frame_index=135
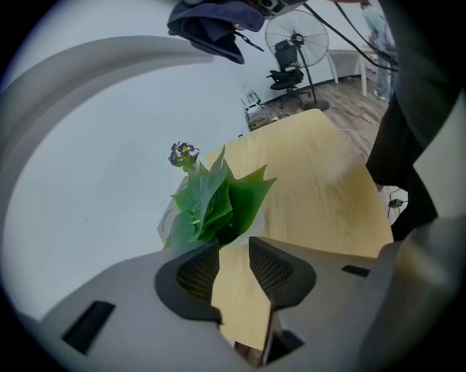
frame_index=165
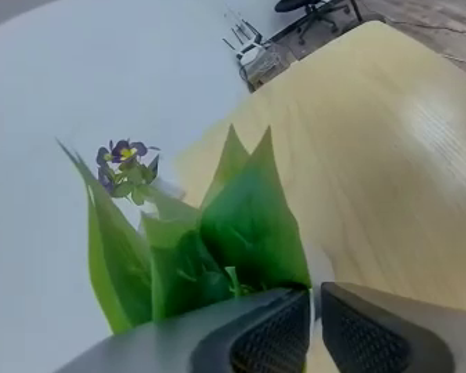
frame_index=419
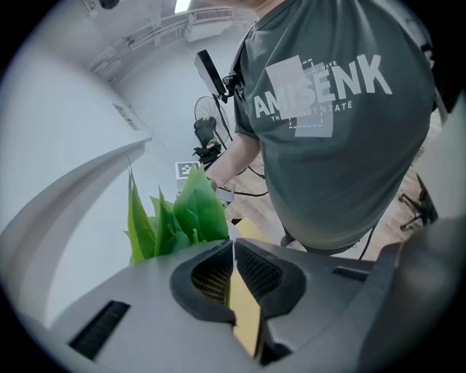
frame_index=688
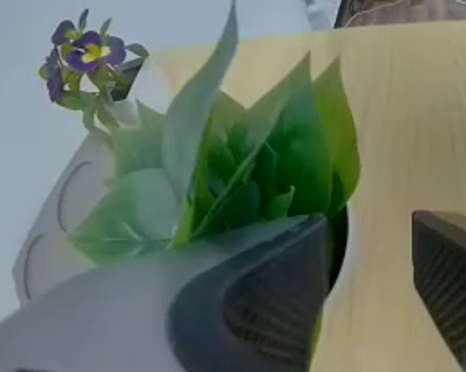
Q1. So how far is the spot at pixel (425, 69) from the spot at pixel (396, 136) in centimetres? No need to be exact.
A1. 8 cm.

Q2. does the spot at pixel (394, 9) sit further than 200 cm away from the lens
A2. No.

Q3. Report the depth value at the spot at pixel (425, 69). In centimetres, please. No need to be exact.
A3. 20 cm.

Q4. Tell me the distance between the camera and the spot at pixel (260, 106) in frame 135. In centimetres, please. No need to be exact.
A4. 146 cm.

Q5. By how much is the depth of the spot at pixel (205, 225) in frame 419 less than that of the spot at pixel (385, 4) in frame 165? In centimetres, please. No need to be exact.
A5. 113 cm.

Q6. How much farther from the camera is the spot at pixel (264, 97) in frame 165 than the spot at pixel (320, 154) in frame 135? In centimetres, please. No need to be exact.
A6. 17 cm.

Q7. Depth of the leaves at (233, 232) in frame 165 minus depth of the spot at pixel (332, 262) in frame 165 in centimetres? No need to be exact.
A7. -7 cm.

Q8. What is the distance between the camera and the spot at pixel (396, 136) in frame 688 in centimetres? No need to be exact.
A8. 21 cm.

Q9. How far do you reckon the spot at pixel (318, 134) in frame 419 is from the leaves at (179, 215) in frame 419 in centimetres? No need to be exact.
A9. 18 cm.

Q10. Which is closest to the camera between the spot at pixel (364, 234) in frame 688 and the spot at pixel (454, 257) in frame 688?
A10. The spot at pixel (454, 257) in frame 688.

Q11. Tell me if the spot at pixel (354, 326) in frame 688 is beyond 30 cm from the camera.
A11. No.

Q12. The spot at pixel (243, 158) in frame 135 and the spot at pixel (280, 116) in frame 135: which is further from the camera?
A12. The spot at pixel (280, 116) in frame 135.

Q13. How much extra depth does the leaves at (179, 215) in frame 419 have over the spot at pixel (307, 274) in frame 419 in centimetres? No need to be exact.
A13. 6 cm.

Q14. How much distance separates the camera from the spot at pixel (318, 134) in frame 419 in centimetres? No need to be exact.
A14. 11 cm.

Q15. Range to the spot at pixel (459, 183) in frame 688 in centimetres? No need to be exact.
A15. 17 cm.

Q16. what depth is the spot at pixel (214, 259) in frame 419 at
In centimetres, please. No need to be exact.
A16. 7 cm.

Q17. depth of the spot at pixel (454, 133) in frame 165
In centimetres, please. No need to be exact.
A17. 13 cm.

